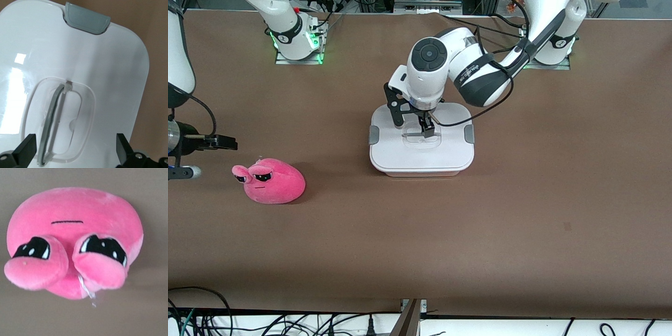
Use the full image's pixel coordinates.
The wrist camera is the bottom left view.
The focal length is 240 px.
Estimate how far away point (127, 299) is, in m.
0.448
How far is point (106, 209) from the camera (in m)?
0.289
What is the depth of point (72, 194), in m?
0.293
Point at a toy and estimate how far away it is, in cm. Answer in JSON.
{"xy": [73, 238], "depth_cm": 25.6}
